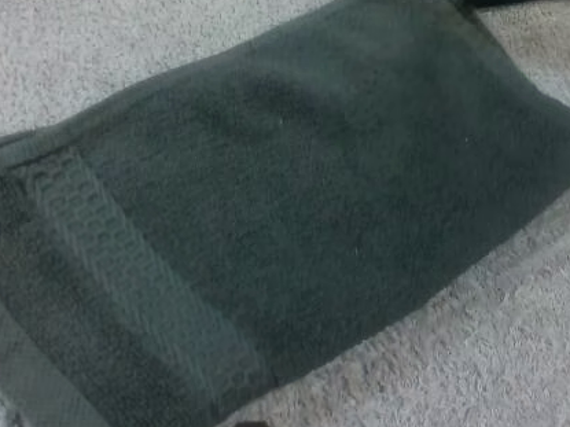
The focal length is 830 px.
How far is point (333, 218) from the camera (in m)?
0.369
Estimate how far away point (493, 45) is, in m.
0.454
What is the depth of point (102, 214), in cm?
33.0
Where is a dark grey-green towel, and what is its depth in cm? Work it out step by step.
Pixel: (173, 250)
Edge pixels: (174, 72), (349, 346)
Apparent size = √((349 − 174)² + (346 − 72)²) = 325 px
Real size ≈ 14.3 cm
Distance = focal length × real size ÷ apparent size = 830 × 14.3 ÷ 325 = 36.5 cm
